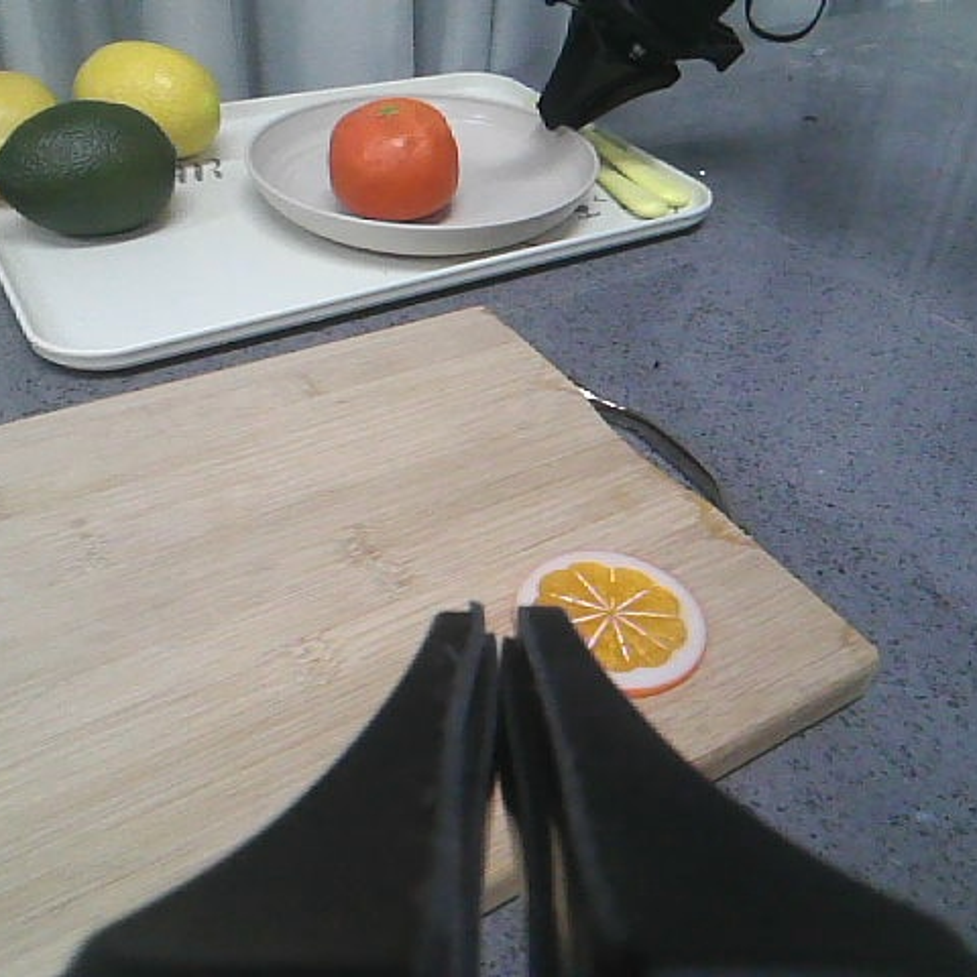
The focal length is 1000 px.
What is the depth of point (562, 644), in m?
0.113
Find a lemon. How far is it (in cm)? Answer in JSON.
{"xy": [145, 76], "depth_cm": 56.0}
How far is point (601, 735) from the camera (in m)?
0.090
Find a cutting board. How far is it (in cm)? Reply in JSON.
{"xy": [133, 609], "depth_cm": 30.4}
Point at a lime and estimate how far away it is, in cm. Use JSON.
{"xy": [86, 167], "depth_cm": 48.1}
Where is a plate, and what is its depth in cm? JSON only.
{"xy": [526, 174], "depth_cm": 61.8}
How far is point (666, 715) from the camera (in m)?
0.283
